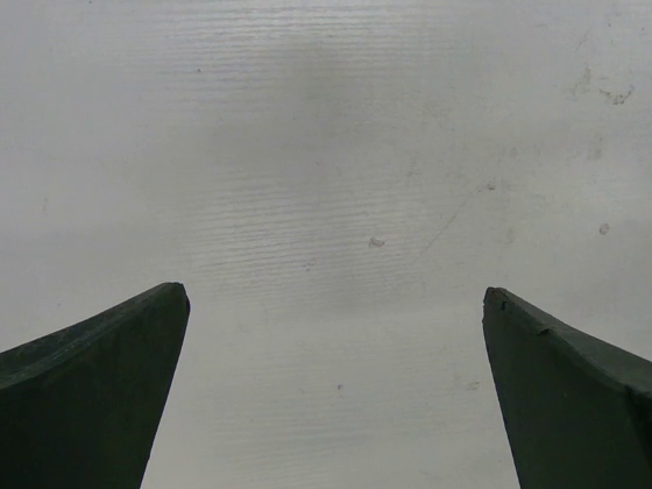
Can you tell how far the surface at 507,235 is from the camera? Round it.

It's roughly 29 centimeters from the lens.

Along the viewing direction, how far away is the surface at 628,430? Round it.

The surface at 628,430 sits about 7 centimeters away.

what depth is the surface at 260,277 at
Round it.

Roughly 29 centimeters.

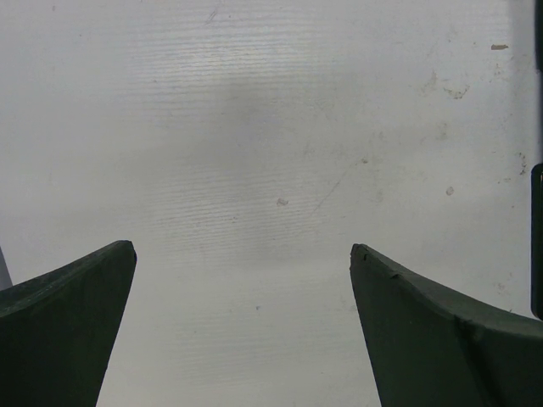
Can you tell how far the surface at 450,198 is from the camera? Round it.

It's roughly 31 centimeters from the lens.

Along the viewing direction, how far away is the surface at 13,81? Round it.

The surface at 13,81 sits about 25 centimeters away.

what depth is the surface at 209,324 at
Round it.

Roughly 32 centimeters.

